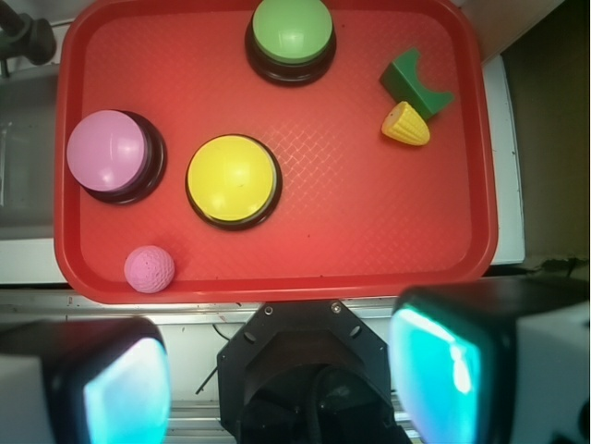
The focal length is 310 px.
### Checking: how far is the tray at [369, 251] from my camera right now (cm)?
29.7 cm

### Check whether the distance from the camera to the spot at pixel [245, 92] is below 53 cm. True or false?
true

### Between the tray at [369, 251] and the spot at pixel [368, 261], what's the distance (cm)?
1.0 cm

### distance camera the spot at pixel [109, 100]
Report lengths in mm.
301 mm

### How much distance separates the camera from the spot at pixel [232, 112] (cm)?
30.3 cm

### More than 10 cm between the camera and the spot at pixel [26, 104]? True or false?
true

